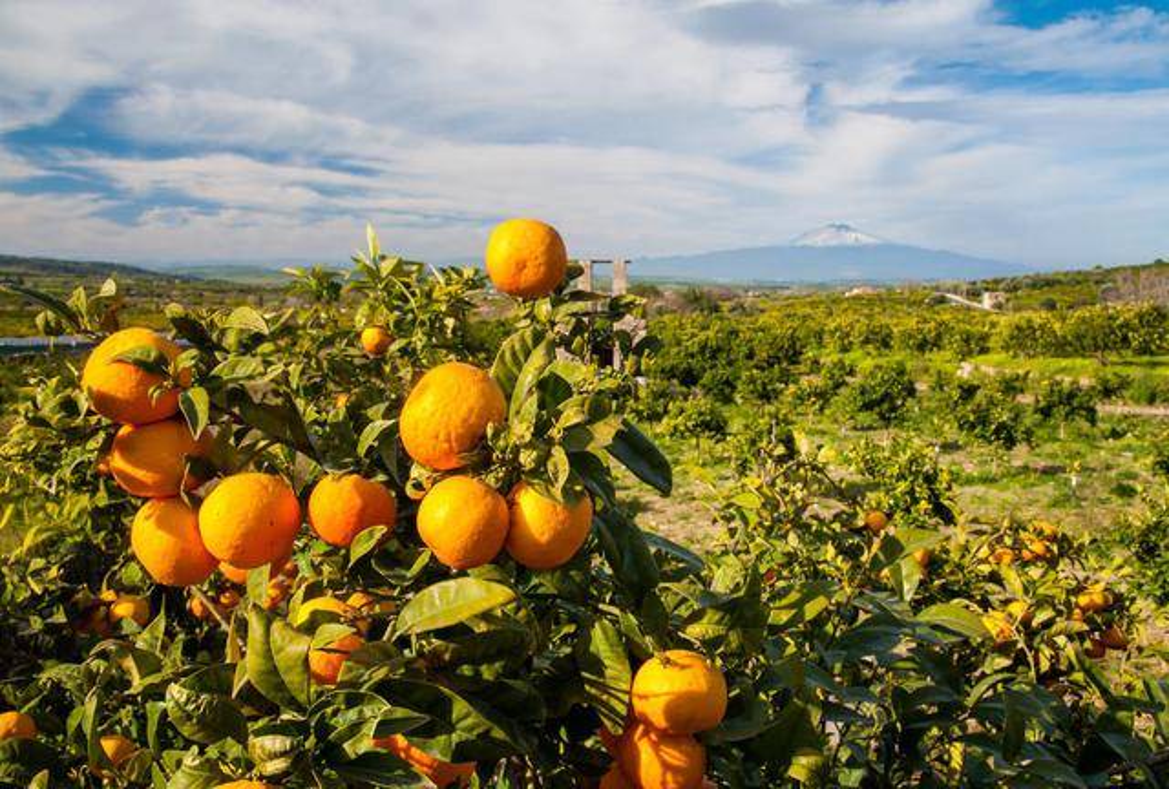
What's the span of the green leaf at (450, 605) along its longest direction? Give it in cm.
8.6 cm
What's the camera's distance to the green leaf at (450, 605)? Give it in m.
0.616 m
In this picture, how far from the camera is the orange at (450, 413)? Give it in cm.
62.7 cm
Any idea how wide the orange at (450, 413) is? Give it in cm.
8.1 cm
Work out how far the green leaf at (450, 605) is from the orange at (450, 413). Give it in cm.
13.3 cm
